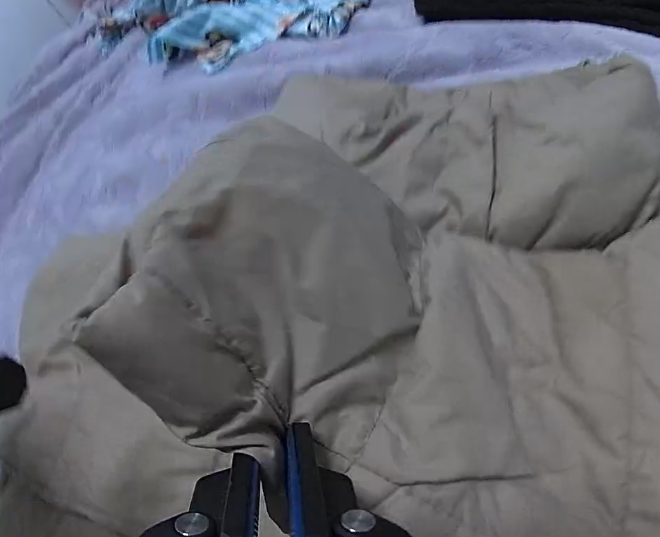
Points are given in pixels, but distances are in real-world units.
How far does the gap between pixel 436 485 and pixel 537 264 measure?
9.7cm

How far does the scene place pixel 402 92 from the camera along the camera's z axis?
0.243 metres

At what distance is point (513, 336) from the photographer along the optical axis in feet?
0.514

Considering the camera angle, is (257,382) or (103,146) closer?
(257,382)

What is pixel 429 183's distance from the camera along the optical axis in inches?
8.26

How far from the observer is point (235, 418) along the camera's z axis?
0.402 feet

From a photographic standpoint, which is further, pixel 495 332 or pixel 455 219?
pixel 455 219

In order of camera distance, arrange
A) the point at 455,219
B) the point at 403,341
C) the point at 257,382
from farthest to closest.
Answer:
the point at 455,219
the point at 403,341
the point at 257,382

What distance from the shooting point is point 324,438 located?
142mm

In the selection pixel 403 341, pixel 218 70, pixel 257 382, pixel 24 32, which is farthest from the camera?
pixel 24 32

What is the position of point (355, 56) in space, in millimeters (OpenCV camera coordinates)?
(27, -188, 353)

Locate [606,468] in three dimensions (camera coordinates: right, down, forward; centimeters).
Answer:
(10.5, 6.7, 12.5)

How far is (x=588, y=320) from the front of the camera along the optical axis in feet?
0.481

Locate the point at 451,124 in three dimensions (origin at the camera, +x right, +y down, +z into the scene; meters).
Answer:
(0.067, -0.078, 0.221)

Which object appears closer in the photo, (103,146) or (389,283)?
(389,283)

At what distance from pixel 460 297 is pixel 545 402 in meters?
0.053

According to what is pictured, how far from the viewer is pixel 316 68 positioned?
0.358 metres

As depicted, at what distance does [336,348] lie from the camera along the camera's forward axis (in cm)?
14.3

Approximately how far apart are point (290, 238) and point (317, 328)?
0.031m

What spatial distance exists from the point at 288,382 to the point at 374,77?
29.0 cm

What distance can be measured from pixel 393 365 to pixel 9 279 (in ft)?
1.419

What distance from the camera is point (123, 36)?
0.651 metres

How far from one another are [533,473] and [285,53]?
411 mm
